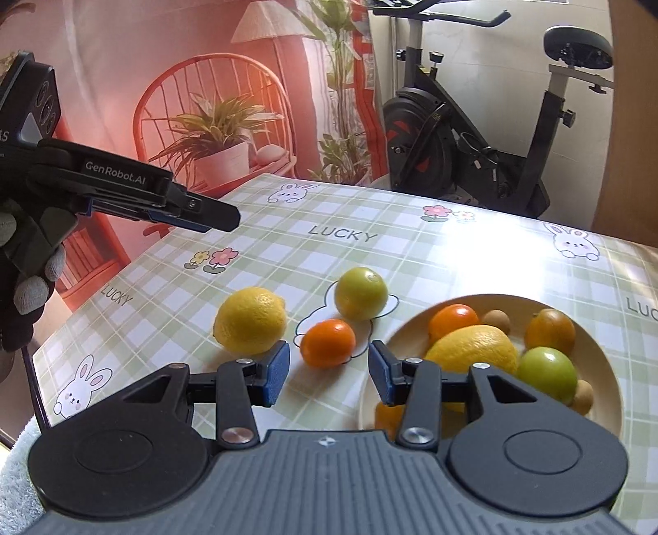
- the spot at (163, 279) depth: 38.2 centimetres
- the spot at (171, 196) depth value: 14.7 centimetres
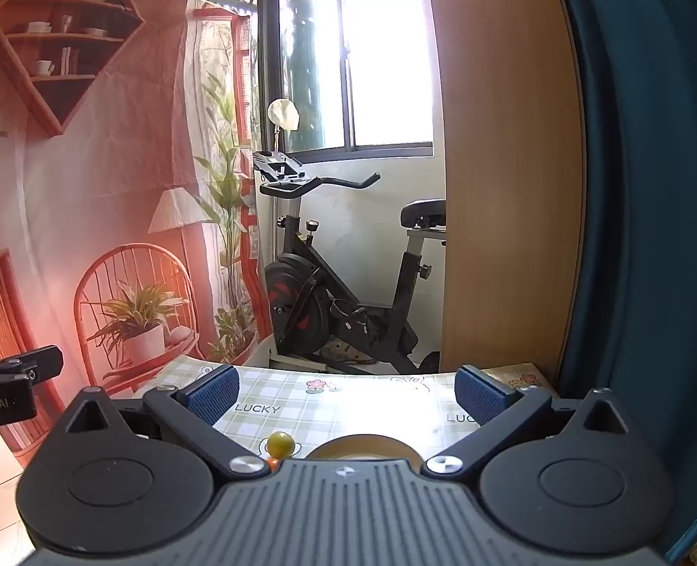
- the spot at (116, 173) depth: 71.1 centimetres
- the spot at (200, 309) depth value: 102.4 centimetres
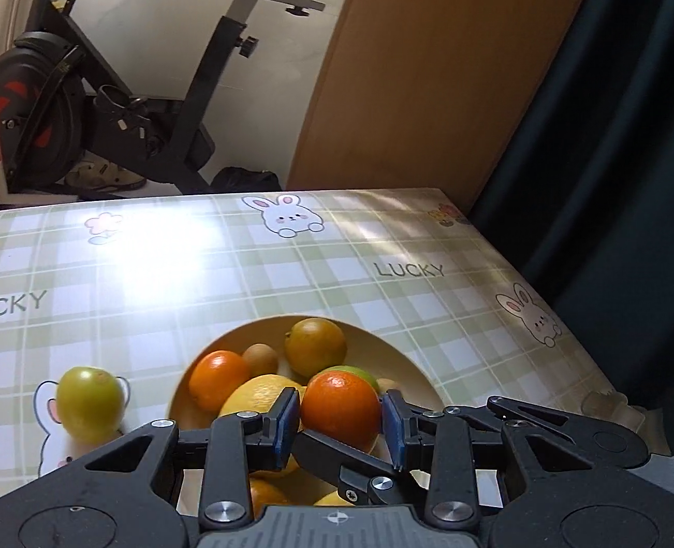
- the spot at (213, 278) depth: 32.5 centimetres
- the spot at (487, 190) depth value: 60.9 centimetres
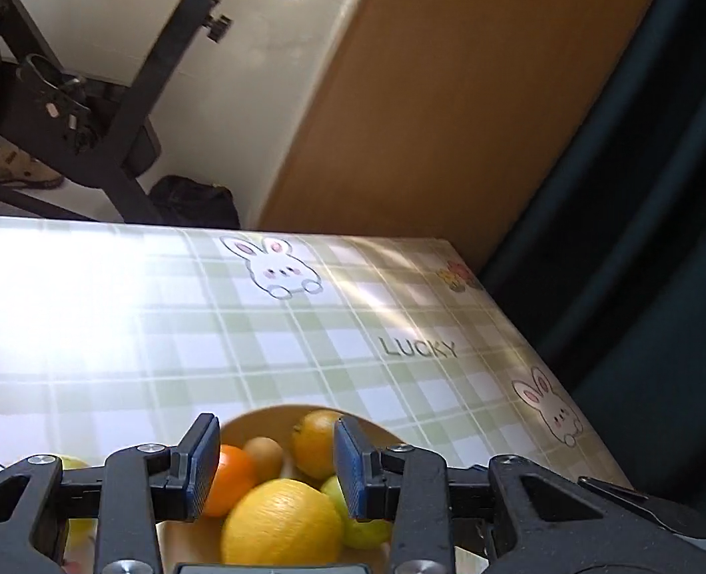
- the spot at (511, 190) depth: 63.4 centimetres
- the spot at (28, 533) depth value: 5.8 centimetres
